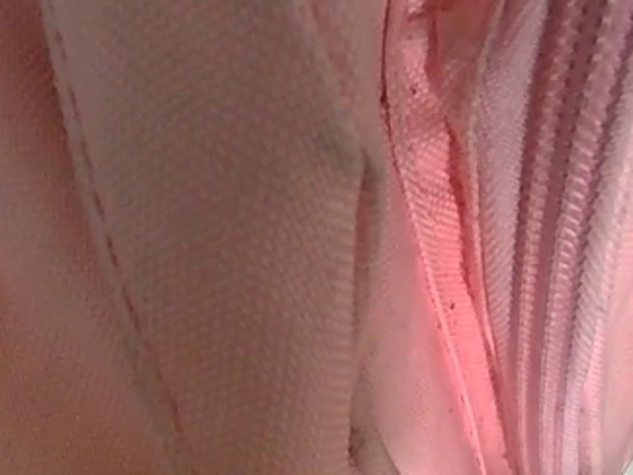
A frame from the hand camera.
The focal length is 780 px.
Query: Let me know the depth of the spot at pixel (327, 116). Roughly is fine. Spell it out.
Result: six centimetres
Query: i need the depth for the spot at pixel (274, 176)
Roughly is fine. Spell it out.
Result: six centimetres
Query: How far off is the spot at pixel (184, 298) from whoever took this picture? Roughly is fine. Spell it out.
Result: seven centimetres
